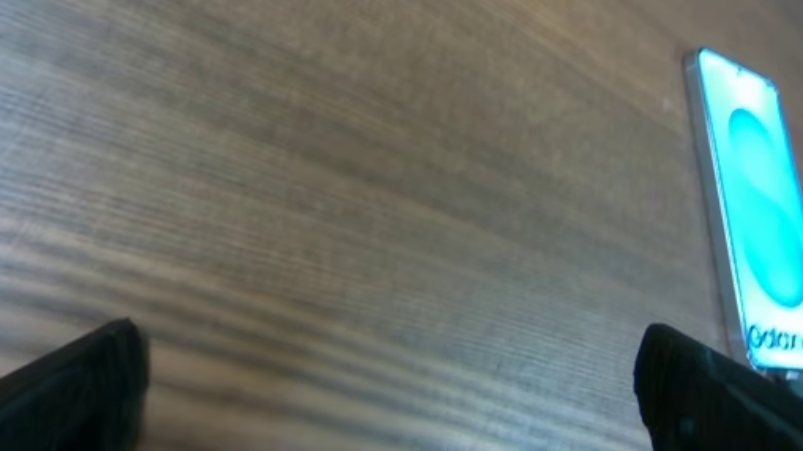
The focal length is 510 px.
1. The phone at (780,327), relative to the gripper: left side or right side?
The phone at (780,327)? right.
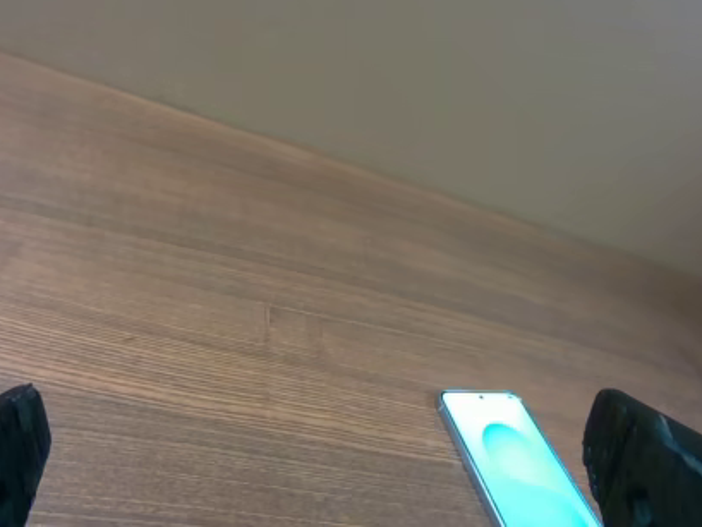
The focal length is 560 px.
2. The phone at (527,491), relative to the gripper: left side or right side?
The phone at (527,491)? right.
